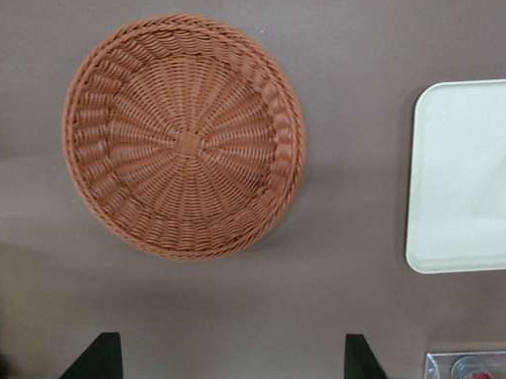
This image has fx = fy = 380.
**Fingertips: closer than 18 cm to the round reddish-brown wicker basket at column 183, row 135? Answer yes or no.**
No.

